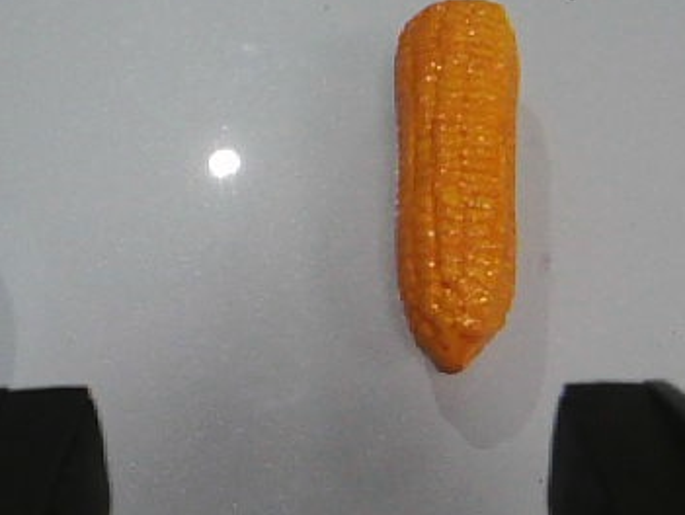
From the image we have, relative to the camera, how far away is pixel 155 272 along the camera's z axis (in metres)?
0.351

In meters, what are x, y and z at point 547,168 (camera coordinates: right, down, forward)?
(0.075, -0.033, 0.356)

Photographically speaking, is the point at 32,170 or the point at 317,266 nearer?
the point at 317,266

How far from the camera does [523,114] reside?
14.45 inches

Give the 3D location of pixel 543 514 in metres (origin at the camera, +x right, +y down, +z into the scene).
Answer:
(0.062, 0.079, 0.306)

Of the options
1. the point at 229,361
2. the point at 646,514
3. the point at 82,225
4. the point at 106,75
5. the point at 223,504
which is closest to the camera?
the point at 646,514

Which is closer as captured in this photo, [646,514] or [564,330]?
[646,514]

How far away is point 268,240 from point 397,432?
84 millimetres

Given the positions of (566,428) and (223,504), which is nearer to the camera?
(566,428)

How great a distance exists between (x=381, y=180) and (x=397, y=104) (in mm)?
33

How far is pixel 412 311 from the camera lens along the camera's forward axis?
1.009 feet

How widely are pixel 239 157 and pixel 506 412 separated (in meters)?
0.138

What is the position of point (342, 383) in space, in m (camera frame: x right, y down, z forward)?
(0.000, 0.042, 0.329)

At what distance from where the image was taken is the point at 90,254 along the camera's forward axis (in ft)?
1.169

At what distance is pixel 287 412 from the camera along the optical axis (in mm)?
326

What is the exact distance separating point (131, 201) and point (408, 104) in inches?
4.51

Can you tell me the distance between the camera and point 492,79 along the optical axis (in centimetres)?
32.3

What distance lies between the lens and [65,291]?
0.351 m

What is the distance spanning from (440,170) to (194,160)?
0.108 m

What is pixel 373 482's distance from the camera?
314mm

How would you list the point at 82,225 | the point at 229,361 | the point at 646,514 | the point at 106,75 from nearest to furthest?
1. the point at 646,514
2. the point at 229,361
3. the point at 82,225
4. the point at 106,75

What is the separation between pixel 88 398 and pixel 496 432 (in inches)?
8.92

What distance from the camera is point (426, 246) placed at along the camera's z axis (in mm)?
303
